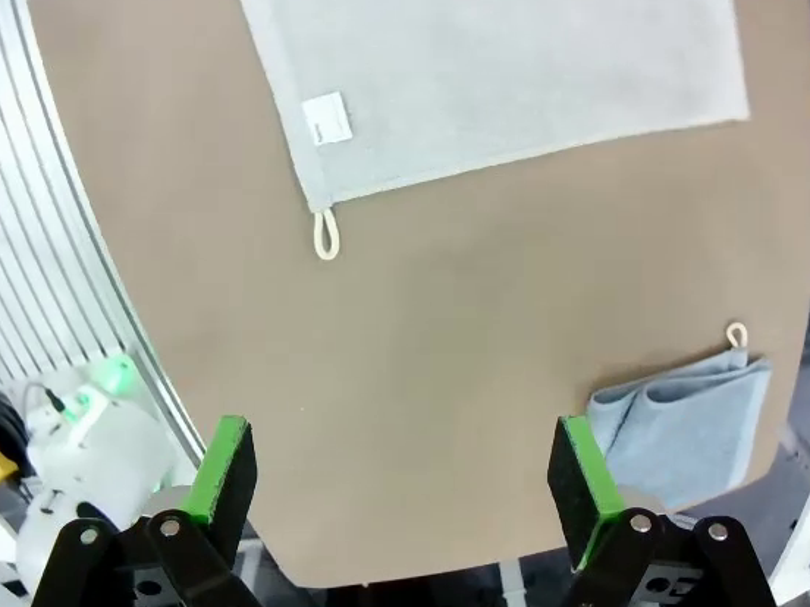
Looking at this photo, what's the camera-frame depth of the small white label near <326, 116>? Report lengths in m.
0.336 meters
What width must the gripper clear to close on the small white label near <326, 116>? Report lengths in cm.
2.6 centimeters
